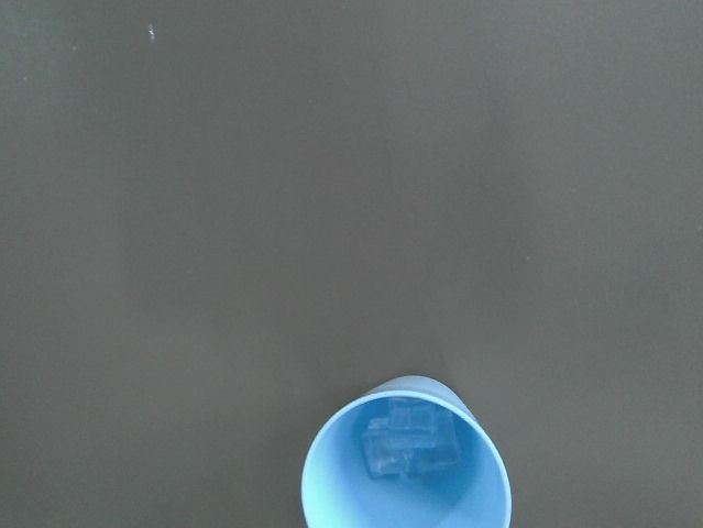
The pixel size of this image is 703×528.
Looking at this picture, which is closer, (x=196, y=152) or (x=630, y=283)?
(x=630, y=283)

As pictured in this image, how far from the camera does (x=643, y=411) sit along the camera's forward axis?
0.247 meters

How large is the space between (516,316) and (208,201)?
18.0cm

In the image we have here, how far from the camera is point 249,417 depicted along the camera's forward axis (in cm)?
28.4

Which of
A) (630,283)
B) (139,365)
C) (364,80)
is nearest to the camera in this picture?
(630,283)

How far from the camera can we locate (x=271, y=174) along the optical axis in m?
0.284

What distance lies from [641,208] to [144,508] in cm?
31.6

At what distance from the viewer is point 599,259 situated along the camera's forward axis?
0.252m

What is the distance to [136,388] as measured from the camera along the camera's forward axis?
297 millimetres

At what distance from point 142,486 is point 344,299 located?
0.163 m

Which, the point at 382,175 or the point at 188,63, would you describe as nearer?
the point at 382,175

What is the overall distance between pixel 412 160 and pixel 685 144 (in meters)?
0.132

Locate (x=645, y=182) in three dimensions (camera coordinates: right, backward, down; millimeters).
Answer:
(144, -249, -40)

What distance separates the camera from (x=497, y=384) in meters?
0.260

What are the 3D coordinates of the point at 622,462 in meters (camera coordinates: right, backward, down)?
(0.133, -0.249, 0.097)

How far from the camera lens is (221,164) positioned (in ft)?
0.949

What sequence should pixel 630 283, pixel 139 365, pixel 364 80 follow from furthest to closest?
pixel 139 365, pixel 364 80, pixel 630 283

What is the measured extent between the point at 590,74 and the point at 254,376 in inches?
9.32

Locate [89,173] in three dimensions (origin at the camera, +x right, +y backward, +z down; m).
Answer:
(-0.157, -0.305, -0.054)

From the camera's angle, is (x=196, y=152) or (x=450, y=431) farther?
(x=196, y=152)

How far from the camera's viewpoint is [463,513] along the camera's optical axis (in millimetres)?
215

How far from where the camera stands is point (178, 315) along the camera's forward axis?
0.961 feet

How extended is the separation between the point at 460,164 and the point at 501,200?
0.028 meters
